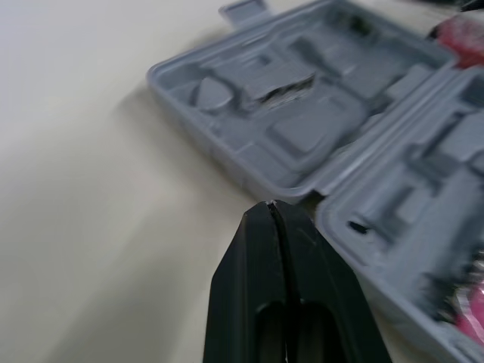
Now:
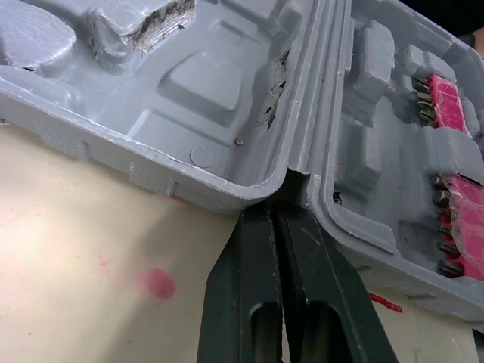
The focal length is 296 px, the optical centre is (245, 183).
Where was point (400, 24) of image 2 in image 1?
out of view
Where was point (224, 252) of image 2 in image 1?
on the gripper
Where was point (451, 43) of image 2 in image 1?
out of view
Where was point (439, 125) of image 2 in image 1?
out of view
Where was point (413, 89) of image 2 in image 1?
out of view
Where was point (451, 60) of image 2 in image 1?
out of view
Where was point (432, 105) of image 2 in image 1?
out of view
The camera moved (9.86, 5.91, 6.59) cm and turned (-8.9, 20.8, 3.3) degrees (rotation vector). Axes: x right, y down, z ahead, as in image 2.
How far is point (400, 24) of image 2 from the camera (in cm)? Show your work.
Same point in image 1: out of view, so can't triangulate
Estimated depth ≈ 19.5 cm
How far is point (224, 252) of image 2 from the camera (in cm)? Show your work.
Same point in image 1: it moves with the camera, so can't triangulate
Estimated depth ≈ 7.7 cm
